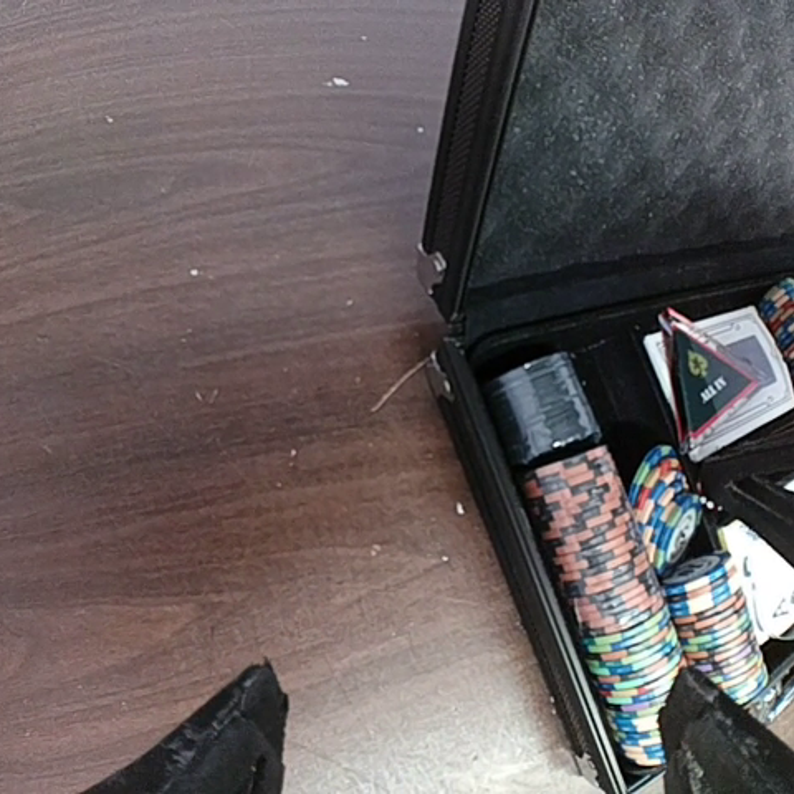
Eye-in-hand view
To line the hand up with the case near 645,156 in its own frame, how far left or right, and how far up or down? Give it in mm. Right: 68 millimetres, up: 98 millimetres.
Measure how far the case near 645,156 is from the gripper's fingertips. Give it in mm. 200 millimetres.
